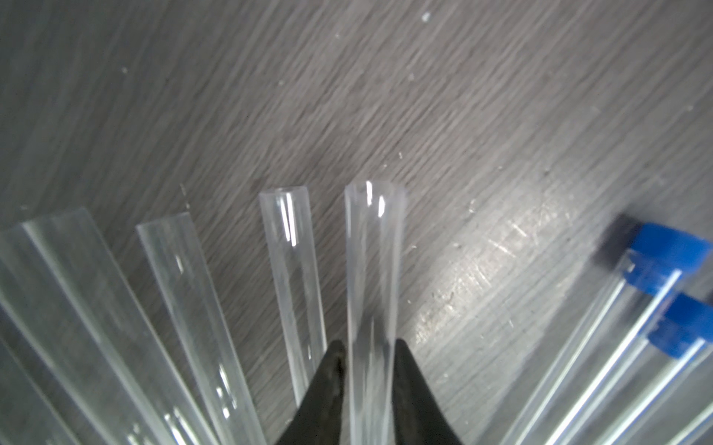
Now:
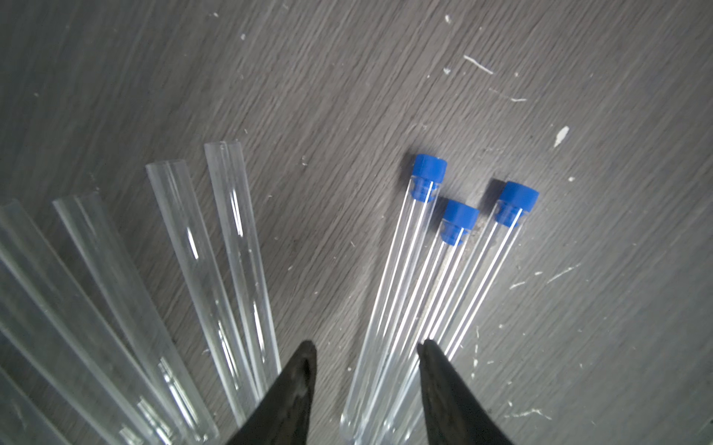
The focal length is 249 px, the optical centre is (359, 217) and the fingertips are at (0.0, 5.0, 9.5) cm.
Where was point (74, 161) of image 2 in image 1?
[164, 167]
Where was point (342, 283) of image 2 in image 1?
[483, 369]
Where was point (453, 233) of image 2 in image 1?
[679, 341]
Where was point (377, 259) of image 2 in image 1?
[538, 348]
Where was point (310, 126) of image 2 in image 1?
[493, 160]
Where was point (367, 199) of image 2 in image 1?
[548, 269]
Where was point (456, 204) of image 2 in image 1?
[696, 303]
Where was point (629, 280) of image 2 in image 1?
out of view
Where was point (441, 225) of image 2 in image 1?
[650, 322]
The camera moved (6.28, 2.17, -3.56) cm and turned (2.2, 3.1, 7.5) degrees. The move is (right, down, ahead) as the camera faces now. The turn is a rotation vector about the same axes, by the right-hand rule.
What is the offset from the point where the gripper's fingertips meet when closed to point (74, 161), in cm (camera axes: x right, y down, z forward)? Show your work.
Match in image 1: (164, 167)
Lens distortion: small
With the camera's turn undone = (164, 167) rotated by (-2.2, -3.1, -7.5) degrees = (138, 203)
Disparity in x = 138 - 74 = 64 px
Pixels from centre = 138 - 359 = -221 px
Depth = (focal length * move right - pixels from centre * move ahead) / disparity = (249 * 6.28 - (-221) * (-3.56)) / 64 = (1563.72 - 786.76) / 64 = 776.96 / 64 = 12.1 cm
Right of the camera: about -13.9 cm
Down from the camera: about -2.5 cm
Offset = (right, down, depth) - fingertips = (-13.9, -2.5, 12.1) - (0.0, 5.0, 9.5) = (-13.9, -7.5, 2.6) cm
Would closing now pinch that exact spot? no
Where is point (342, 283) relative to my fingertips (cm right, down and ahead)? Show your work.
Match in image 1: (483, 369)
Lens distortion: small
With the camera's turn undone = (483, 369) rotated by (-2.2, -3.1, -7.5) degrees = (488, 361)
Disparity in x = 488 - 342 = 146 px
Pixels from centre = 488 - 359 = 129 px
Depth = (focal length * move right - pixels from centre * move ahead) / disparity = (249 * 6.28 - 129 * (-3.56)) / 146 = (1563.72 - (-459.24)) / 146 = 2022.96 / 146 = 13.9 cm
Right of the camera: about -0.9 cm
Down from the camera: about 3.4 cm
Offset = (right, down, depth) - fingertips = (-0.9, 3.4, 13.9) - (0.0, 5.0, 9.5) = (-0.9, -1.6, 4.4) cm
Would closing now pinch that exact spot? no
